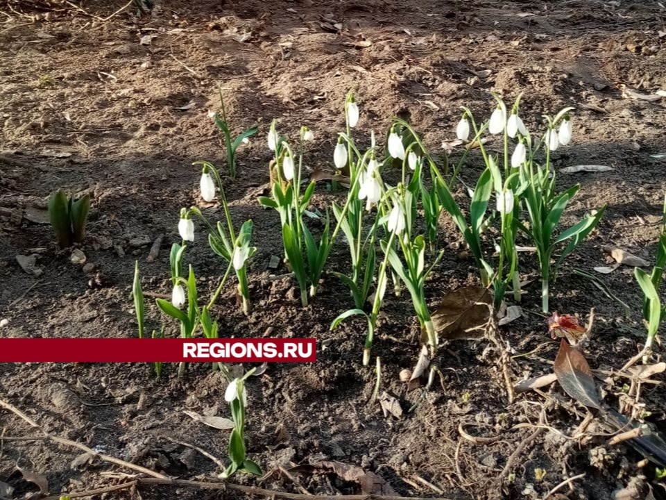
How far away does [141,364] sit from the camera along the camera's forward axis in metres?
2.42

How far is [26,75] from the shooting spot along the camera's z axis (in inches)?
169

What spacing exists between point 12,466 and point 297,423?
2.77 feet

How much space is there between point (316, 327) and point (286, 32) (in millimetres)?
3093

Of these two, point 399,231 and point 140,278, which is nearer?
point 399,231

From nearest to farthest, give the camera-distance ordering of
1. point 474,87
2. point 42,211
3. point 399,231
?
point 399,231
point 42,211
point 474,87

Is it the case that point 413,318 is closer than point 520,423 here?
No

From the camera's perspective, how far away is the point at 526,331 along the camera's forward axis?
255 centimetres

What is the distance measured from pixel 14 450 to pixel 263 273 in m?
1.11

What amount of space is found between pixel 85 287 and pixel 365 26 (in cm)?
330

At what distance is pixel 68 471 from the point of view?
2.02 metres

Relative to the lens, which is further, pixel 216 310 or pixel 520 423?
pixel 216 310

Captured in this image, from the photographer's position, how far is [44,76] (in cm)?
428

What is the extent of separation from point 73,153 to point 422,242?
83.6 inches

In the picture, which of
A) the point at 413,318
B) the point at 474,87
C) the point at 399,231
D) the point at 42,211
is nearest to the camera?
the point at 399,231

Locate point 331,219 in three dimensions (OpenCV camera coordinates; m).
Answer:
(0.00, -0.14, 3.13)

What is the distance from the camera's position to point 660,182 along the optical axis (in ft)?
11.4

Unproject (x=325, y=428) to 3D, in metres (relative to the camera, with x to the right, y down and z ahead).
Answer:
(-0.03, 0.57, 2.21)

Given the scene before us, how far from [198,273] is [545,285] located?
1358 mm

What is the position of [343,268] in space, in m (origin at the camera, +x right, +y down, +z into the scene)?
(0.04, 0.07, 2.84)

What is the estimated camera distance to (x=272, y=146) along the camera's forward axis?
2.60 m

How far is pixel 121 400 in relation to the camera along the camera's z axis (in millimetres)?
2264

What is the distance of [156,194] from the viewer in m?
3.30
